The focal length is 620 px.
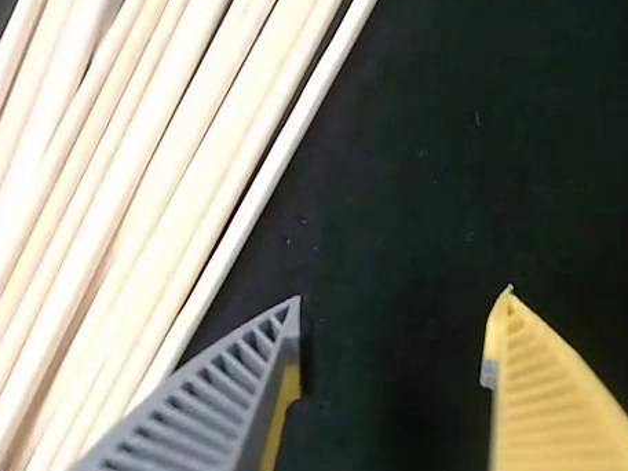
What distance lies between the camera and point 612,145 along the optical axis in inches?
5.86

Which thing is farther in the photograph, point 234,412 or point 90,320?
point 90,320

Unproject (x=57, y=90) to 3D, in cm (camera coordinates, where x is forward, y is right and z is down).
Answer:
(18.6, -7.5, -4.3)

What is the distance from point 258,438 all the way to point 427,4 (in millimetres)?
124

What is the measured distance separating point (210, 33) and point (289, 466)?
119 mm

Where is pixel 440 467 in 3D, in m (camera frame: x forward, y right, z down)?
(0.142, 0.029, 0.052)

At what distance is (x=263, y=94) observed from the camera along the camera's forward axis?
171mm

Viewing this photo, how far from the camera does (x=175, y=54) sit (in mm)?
180

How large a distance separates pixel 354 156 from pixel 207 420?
8.8cm

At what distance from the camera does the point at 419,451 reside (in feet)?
0.472

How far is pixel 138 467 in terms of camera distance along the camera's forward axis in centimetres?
8.6

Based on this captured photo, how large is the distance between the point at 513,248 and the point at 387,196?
0.034m

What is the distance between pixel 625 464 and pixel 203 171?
123 mm

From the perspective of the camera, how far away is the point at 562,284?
0.474 ft

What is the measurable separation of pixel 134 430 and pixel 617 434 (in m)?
0.070

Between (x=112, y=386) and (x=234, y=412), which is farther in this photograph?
(x=112, y=386)

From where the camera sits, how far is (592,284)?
5.63 inches

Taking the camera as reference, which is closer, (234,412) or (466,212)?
(234,412)

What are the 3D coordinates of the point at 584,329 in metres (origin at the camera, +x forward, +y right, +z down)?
(0.141, 0.062, 0.022)

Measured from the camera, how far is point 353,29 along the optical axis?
0.553 ft

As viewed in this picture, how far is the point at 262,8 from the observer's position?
176 millimetres
